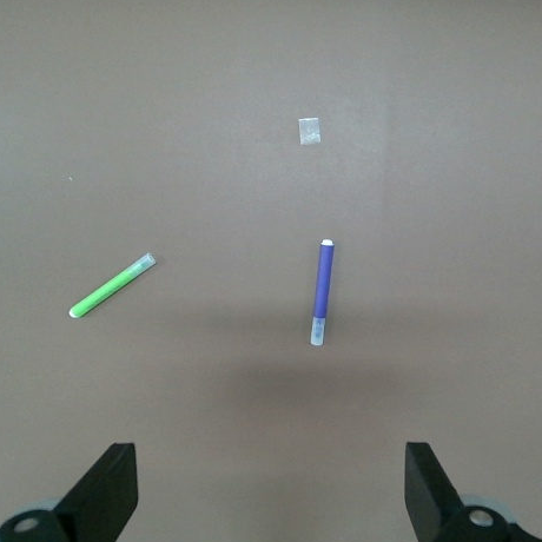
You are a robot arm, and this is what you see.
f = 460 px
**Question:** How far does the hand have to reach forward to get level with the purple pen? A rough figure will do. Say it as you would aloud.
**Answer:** Four hundred one millimetres.

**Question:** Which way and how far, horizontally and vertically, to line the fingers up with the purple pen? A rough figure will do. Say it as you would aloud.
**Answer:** Right by thirty-five millimetres; up by eleven millimetres.

